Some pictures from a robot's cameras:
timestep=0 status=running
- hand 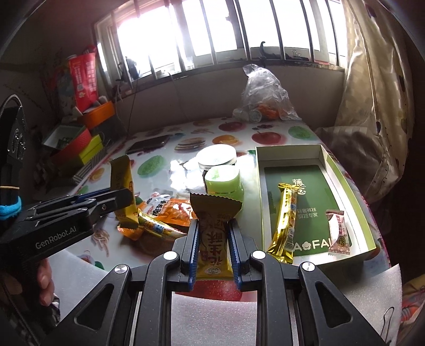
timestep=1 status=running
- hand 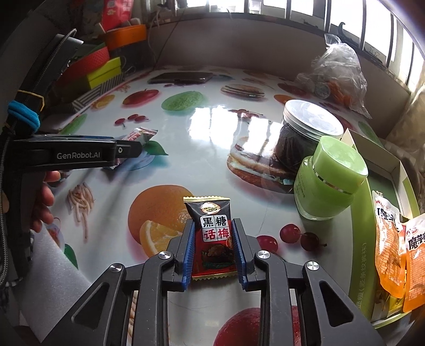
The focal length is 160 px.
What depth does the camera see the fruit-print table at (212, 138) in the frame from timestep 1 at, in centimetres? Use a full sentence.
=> The fruit-print table at (212, 138) in the frame from timestep 1 sits 20.0 centimetres from the camera.
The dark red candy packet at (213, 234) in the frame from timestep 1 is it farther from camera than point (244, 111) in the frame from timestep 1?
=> No.
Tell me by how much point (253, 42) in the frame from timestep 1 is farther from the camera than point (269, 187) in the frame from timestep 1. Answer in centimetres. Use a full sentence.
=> The distance from the camera to point (253, 42) in the frame from timestep 1 exceeds that to point (269, 187) in the frame from timestep 1 by 23.4 centimetres.
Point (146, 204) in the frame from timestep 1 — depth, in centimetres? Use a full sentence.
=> The z-distance from the camera to point (146, 204) in the frame from timestep 1 is 14.3 centimetres.
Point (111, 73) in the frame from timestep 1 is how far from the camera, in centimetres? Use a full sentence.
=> The depth of point (111, 73) in the frame from timestep 1 is 37.7 centimetres.
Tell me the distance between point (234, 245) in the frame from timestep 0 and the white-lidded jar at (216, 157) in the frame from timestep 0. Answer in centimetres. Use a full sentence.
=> A string stretched from point (234, 245) in the frame from timestep 0 to the white-lidded jar at (216, 157) in the frame from timestep 0 would measure 20.0 centimetres.
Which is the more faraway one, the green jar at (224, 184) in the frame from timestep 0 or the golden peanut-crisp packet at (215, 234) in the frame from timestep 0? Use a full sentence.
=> Seen from the camera, of the green jar at (224, 184) in the frame from timestep 0 and the golden peanut-crisp packet at (215, 234) in the frame from timestep 0 the further one is the green jar.
